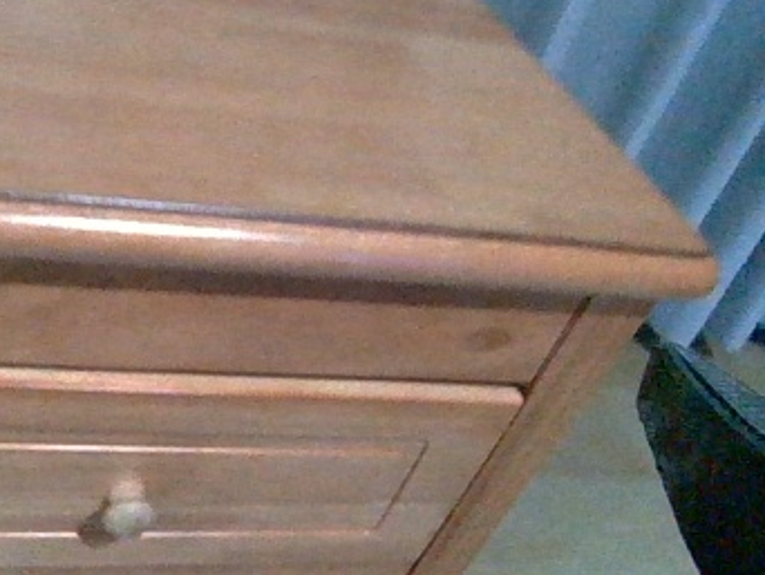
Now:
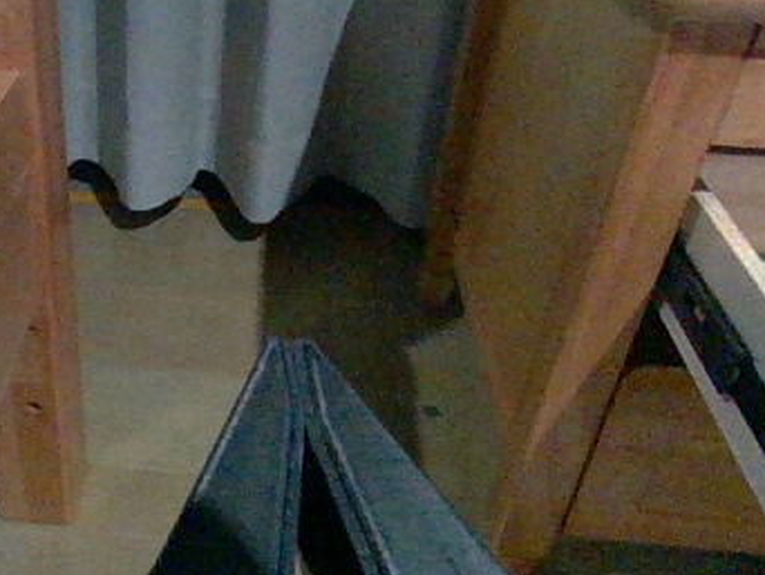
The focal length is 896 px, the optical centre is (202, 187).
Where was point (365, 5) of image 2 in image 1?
hidden
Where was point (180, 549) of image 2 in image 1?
on the gripper
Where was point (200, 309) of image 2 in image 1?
out of view
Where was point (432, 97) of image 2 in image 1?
hidden
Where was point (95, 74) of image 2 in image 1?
out of view
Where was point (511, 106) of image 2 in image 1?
hidden
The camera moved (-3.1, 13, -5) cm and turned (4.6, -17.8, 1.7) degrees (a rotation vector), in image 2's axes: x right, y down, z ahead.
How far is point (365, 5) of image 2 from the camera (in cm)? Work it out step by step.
Match in image 1: hidden, so can't triangulate
Depth by eye ≈ 87.5 cm
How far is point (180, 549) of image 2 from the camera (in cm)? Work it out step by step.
Match in image 1: it moves with the camera, so can't triangulate
Depth by eye ≈ 6.8 cm
